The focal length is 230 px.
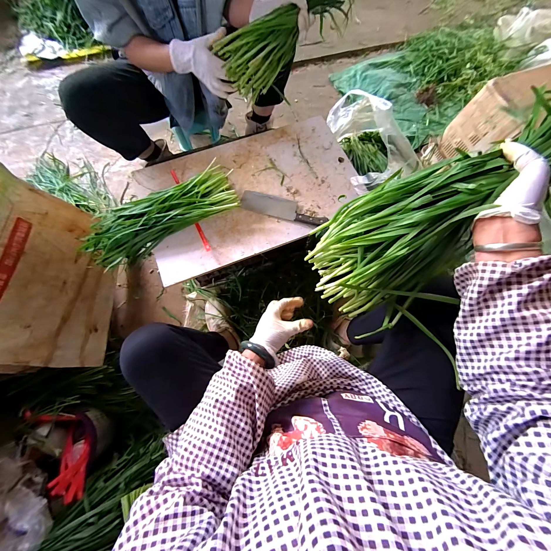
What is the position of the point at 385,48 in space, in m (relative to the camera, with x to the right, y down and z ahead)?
(0.486, -1.003, 1.034)

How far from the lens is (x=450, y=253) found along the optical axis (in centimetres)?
34.8

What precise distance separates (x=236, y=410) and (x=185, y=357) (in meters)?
0.151

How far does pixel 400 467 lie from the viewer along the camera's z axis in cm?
22.8

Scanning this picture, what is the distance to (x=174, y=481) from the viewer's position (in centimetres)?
28.6

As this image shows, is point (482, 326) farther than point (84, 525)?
No

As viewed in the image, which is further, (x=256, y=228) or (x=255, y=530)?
(x=256, y=228)

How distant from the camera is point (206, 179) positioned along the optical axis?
1.986ft

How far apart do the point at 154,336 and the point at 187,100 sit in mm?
693

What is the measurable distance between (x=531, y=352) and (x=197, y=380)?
0.478 metres

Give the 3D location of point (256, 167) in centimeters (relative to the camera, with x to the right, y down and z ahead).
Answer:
(-5.6, -31.4, 68.5)

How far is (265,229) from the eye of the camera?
0.642m

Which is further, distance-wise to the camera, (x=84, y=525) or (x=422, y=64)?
(x=422, y=64)

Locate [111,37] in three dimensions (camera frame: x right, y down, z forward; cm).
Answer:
(-37.5, -54.3, 53.5)

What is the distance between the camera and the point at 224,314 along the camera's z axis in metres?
0.771

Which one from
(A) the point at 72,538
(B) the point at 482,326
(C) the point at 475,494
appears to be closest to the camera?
(C) the point at 475,494

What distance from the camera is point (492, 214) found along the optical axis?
11.46 inches

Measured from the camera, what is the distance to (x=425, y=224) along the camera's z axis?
0.329 metres

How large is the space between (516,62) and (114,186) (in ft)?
5.208

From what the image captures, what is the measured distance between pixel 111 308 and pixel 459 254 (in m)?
0.919

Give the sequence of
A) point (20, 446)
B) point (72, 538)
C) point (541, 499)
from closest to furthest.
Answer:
1. point (541, 499)
2. point (72, 538)
3. point (20, 446)

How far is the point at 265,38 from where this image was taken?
0.502 m

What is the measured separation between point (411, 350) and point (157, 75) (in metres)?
0.920
